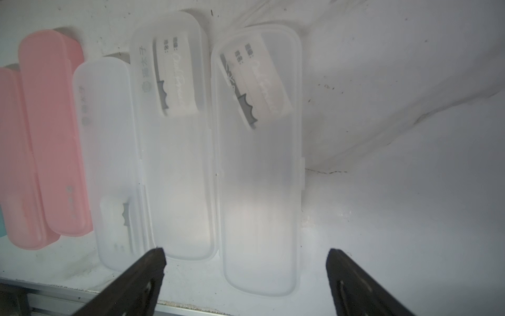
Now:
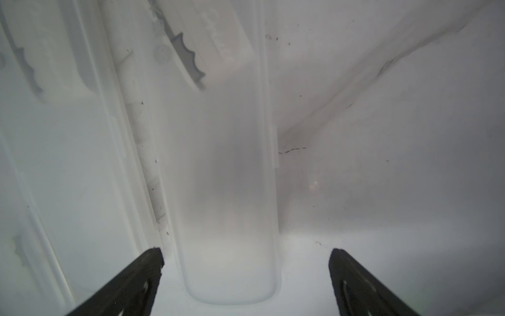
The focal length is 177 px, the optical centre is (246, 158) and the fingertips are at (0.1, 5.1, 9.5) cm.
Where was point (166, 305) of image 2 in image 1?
[212, 281]
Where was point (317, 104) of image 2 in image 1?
[360, 139]
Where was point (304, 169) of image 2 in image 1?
[341, 189]
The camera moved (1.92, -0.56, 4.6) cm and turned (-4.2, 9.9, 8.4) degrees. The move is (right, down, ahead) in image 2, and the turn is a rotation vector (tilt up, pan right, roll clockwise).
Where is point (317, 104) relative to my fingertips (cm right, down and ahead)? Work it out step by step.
Match in image 1: (360, 139)
Lens distortion: small, but non-square pixels can throw off triangulation
Depth by eye ≈ 11.1 cm
Right of the camera ≈ 4.4 cm
Down from the camera ≈ -3.1 cm
From the fingertips = (right, down, depth) − fingertips = (4.4, -3.1, 11.1) − (0.1, 5.1, 9.5) = (4.3, -8.2, 1.6) cm
Between the fingers? no
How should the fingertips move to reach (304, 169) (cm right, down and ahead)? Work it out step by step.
Match in image 1: (341, 189)
Lens distortion: small
With the camera's turn undone = (341, 189) rotated by (4.2, -9.9, -8.4) degrees = (306, 163)
Parallax in y = 163 − 169 = -6 px, too small to triangulate
Depth by eye ≈ 12.1 cm
Right of the camera = (x − centre x) × depth / focal length = (304 − 246) × 12.1 / 177 = 4.0 cm
Down from the camera = (y − centre y) × depth / focal length = (169 − 158) × 12.1 / 177 = 0.8 cm
From the fingertips = (right, down, depth) − fingertips = (4.0, 0.8, 12.1) − (0.1, 5.1, 9.5) = (3.9, -4.3, 2.6) cm
Between the fingers? no
